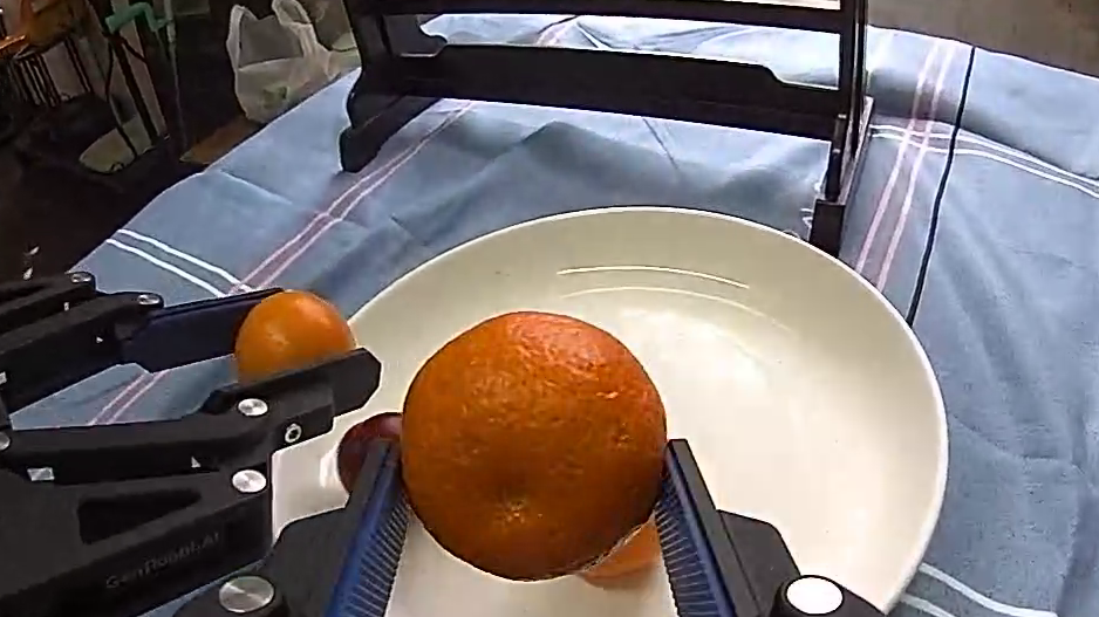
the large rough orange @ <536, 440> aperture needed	4.1 cm
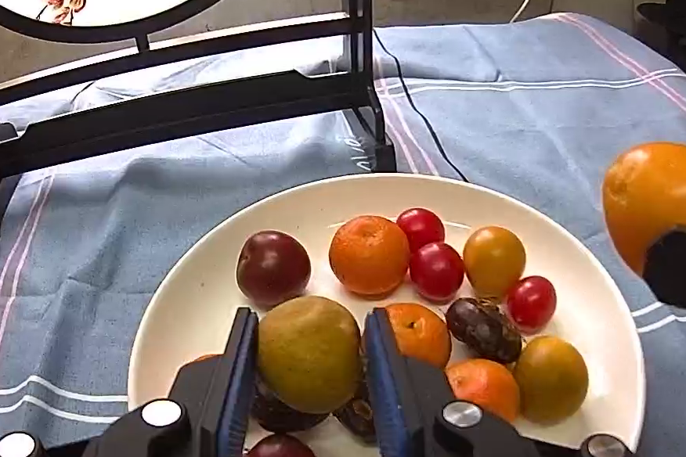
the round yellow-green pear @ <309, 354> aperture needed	2.4 cm
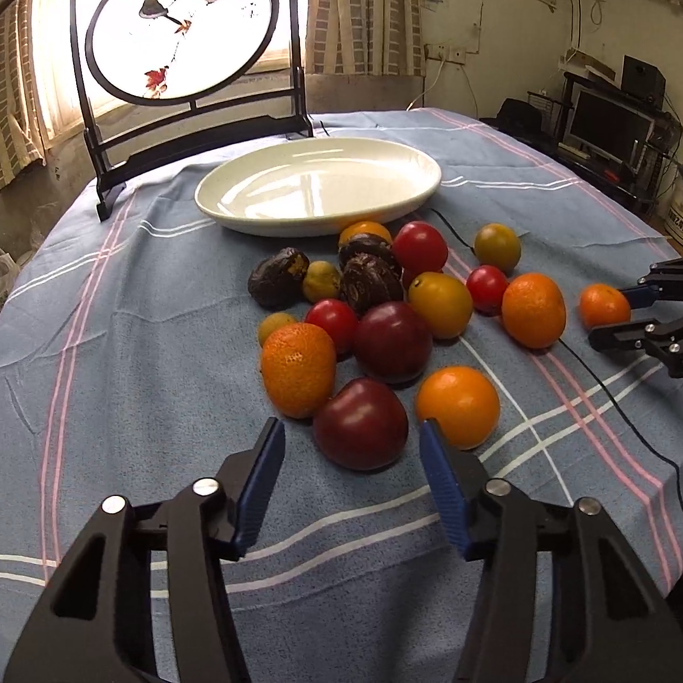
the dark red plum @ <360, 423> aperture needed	3.8 cm
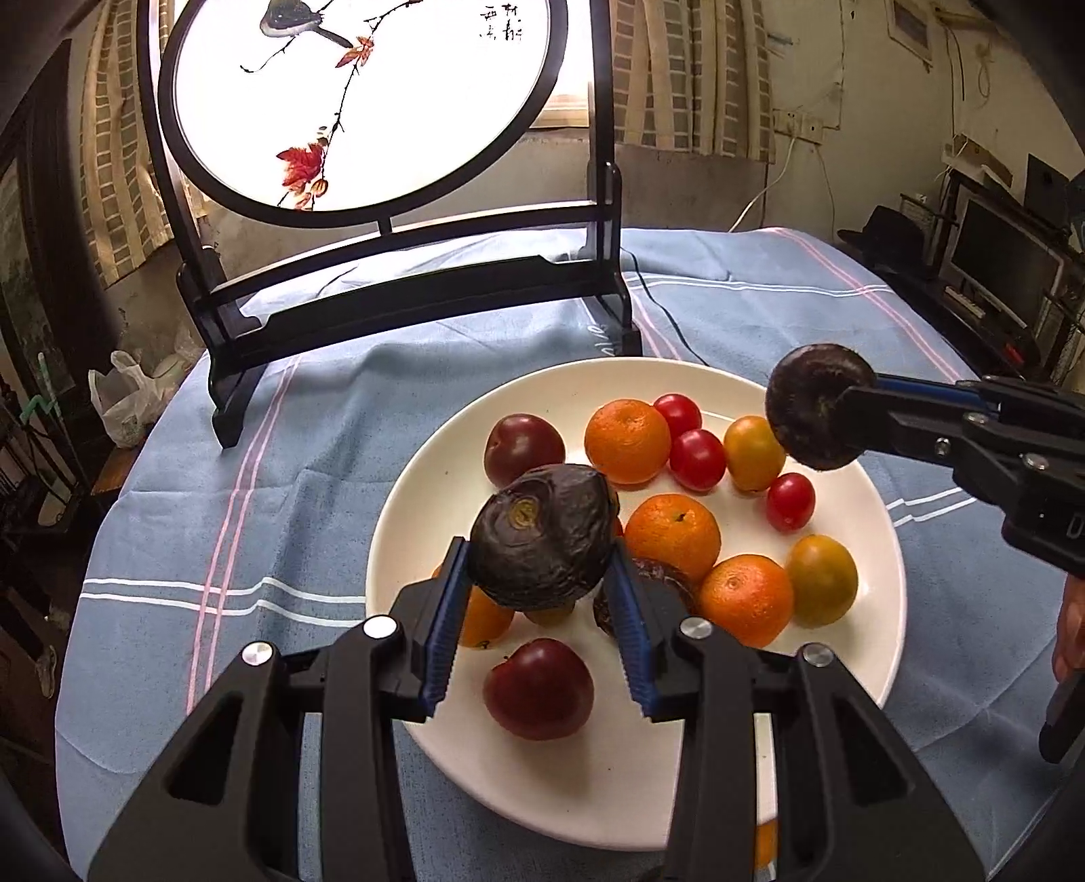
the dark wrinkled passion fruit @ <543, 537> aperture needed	3.8 cm
